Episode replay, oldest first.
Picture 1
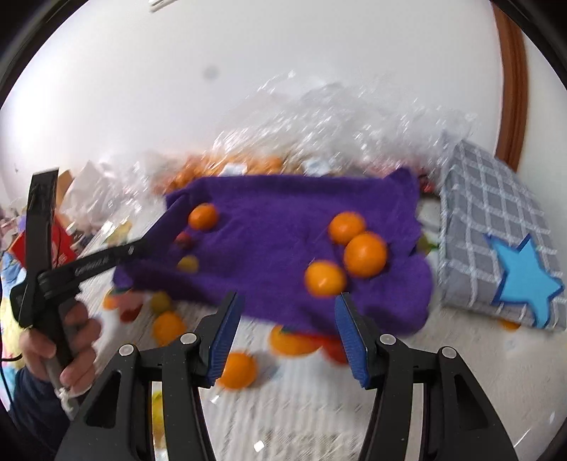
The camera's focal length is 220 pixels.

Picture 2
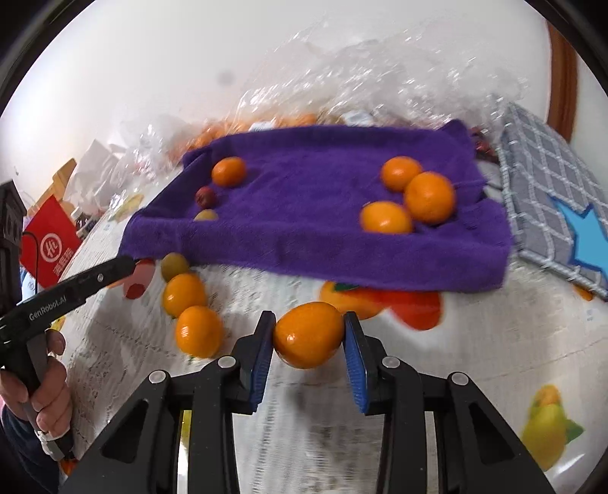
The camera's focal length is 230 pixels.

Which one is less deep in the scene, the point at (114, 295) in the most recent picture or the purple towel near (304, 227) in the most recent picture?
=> The purple towel near (304, 227) in the most recent picture
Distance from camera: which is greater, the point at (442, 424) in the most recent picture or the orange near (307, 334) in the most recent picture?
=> The orange near (307, 334) in the most recent picture
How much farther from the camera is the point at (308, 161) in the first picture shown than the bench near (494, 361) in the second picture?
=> 246mm
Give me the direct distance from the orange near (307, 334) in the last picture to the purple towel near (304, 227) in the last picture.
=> About 70mm
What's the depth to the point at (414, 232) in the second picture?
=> About 169mm
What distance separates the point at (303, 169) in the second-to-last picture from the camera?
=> About 342mm
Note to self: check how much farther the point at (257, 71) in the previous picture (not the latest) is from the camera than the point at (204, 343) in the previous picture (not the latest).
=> About 278mm
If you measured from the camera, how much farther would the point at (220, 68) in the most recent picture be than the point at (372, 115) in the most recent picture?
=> About 55mm
